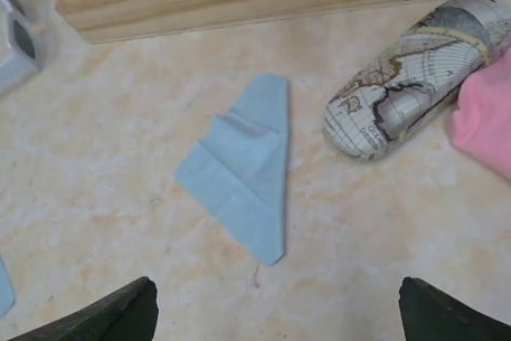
How far does the thin light blue cleaning cloth seen at (x=233, y=171) sit from the gripper fingertips?
(A) 23 cm (B) 47 cm
=> (A)
Report the distance the map-patterned case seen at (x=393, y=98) lies ahead of the fingertips along the gripper's heading.
(A) 18 cm (B) 9 cm
=> (A)
Say whether the arm needs to shift left or right to align with the map-patterned case.
(A) left (B) right
=> (B)
